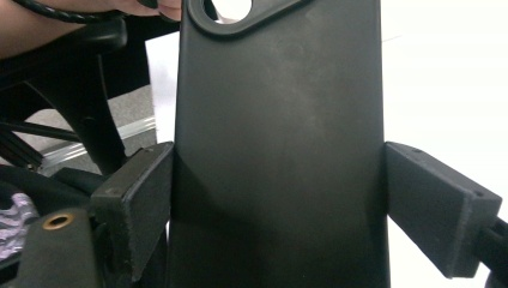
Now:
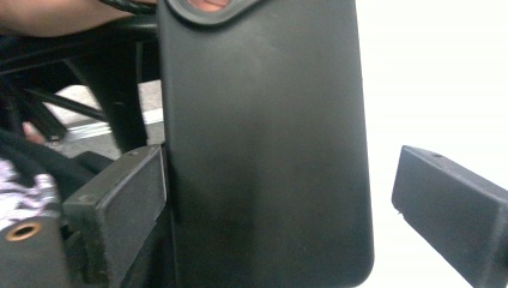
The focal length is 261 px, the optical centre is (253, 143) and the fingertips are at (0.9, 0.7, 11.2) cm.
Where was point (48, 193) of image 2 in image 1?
[26, 209]
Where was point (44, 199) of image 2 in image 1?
[24, 216]
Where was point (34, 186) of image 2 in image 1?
[12, 206]
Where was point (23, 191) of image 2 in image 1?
[1, 213]
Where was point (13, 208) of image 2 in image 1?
out of view
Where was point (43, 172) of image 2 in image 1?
[20, 191]
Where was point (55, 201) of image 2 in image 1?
[36, 216]
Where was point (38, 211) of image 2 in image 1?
[20, 228]
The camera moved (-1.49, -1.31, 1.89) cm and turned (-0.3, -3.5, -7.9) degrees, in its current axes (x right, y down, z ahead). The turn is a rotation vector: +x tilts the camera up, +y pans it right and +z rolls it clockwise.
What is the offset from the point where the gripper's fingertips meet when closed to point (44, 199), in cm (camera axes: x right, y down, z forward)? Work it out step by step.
Match in image 1: (24, 216)
Lens distortion: small, but the point shifts too little to triangulate reliably
Depth by eye ≈ 23.9 cm
Right of the camera ≈ -19.3 cm
Down from the camera ≈ 5.2 cm
Offset = (right, down, depth) − fingertips = (-19.3, 5.2, 23.9) − (0.9, 0.7, 11.2) = (-20.2, 4.5, 12.7) cm
If I closed now, would that point be between the fingertips? no
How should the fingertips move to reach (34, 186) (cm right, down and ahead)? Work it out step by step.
Match in image 1: (12, 206)
Lens distortion: small
Corrected for the turn = (12, 206) rotated by (0.3, 3.5, 7.9) degrees = (34, 170)
Parallax in y = 170 − 186 = -16 px
Pixels from centre = 170 − 143 = 27 px
Depth = (focal length × move down − pixels from centre × move ahead) ÷ parallax = (261 × (-1.31) − 27 × 1.89) ÷ (-16) = (-341.91 − 51.03) ÷ (-16) = -392.94 ÷ (-16) = 24.6 cm
Right of the camera ≈ -20.9 cm
Down from the camera ≈ 4.1 cm
Offset = (right, down, depth) − fingertips = (-20.9, 4.1, 24.6) − (0.9, 0.7, 11.2) = (-21.8, 3.4, 13.4) cm
If I closed now, would that point be between the fingertips? no
